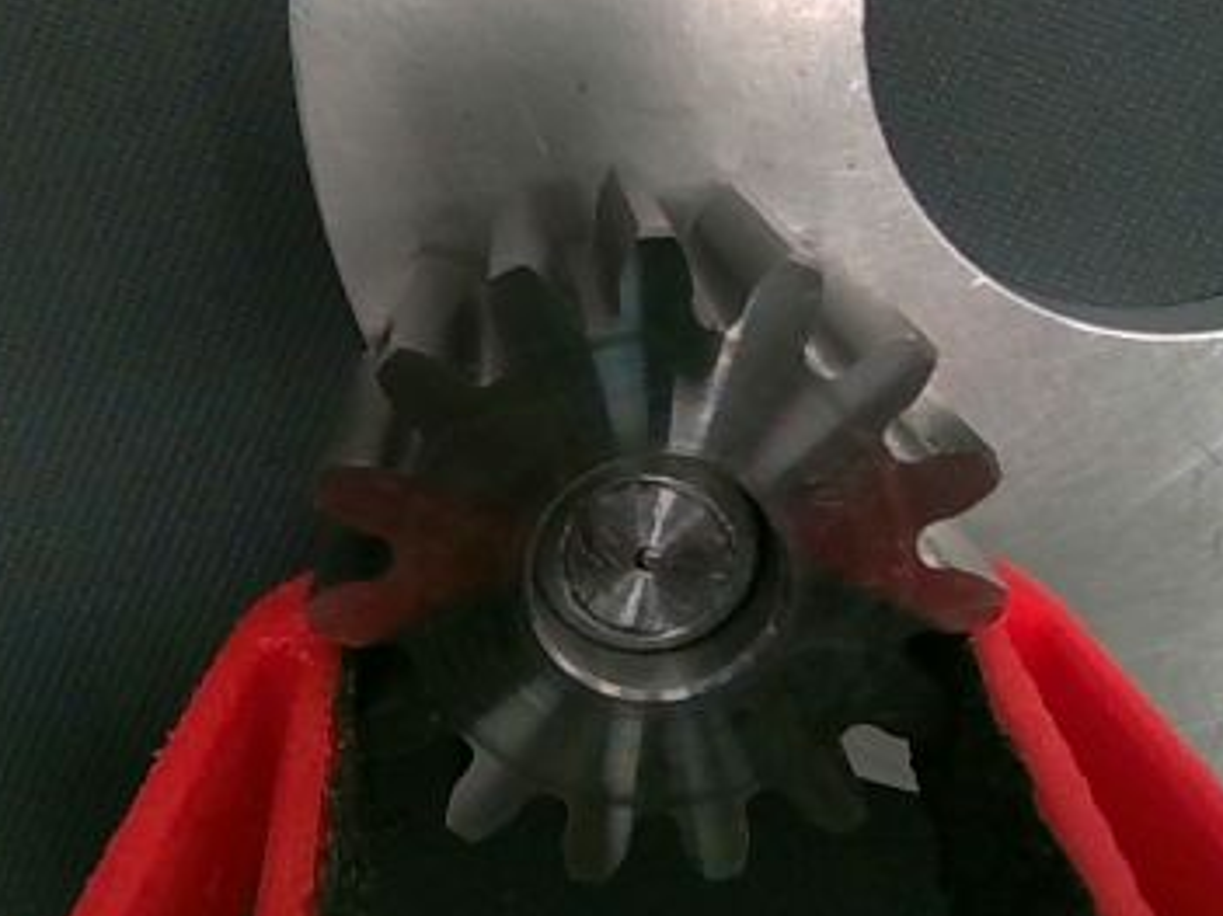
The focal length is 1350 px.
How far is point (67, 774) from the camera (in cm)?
12.7
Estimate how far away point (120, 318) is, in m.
0.116
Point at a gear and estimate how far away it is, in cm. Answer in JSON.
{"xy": [653, 475], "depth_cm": 7.7}
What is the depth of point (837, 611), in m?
0.079
